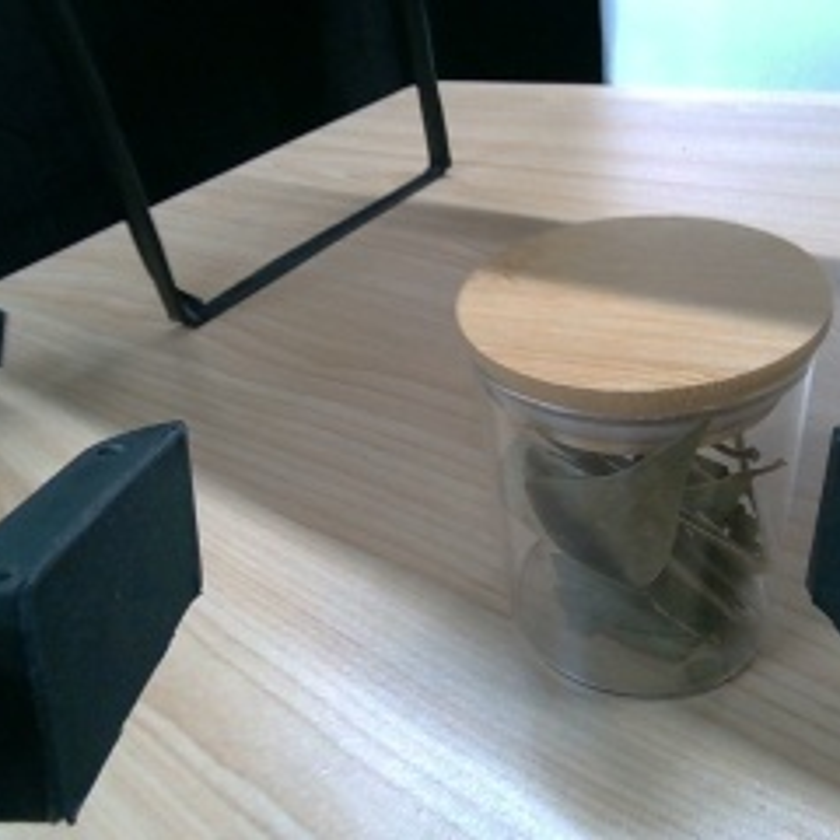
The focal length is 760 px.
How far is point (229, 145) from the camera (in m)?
1.35
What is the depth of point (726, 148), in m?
0.42
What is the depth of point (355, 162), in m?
0.51
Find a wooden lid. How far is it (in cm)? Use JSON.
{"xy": [642, 320], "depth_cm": 13.3}
